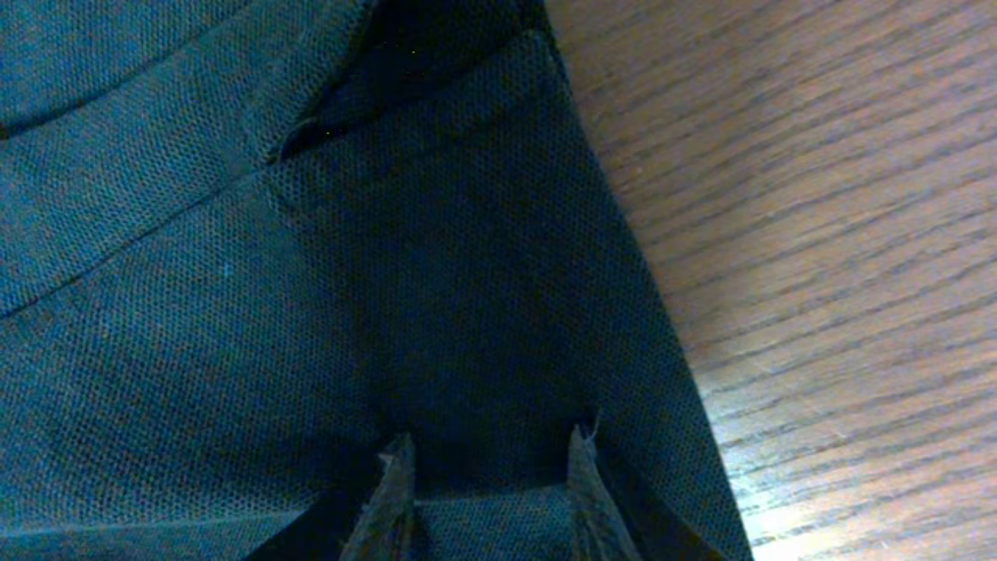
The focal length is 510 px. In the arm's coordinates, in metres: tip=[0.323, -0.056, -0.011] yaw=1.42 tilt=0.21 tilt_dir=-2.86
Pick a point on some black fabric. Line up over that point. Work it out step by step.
Black fabric: pixel (323, 270)
Spot straight below the gripper: (492, 463)
Offset right in the image ≈ -0.030 m
Offset up in the image ≈ 0.037 m
Image right, in the arm's axes = (cos(yaw), sin(yaw)) = (cos(1.42), sin(1.42)) = (0.150, 0.989)
Image up, in the arm's axes = (-sin(yaw), cos(yaw)) = (-0.989, 0.150)
Move = offset right · image right + offset up · image up = -0.030 · (0.150, 0.989) + 0.037 · (-0.989, 0.150) = (-0.041, -0.024) m
Target = tip + move = (0.323, -0.056) + (-0.041, -0.024) = (0.282, -0.080) m
Distance to move = √((-0.041)² + (-0.024)²) = 0.048 m
Lined up before moving (within 0.02 m)? 0.048 ≥ 0.02, so no
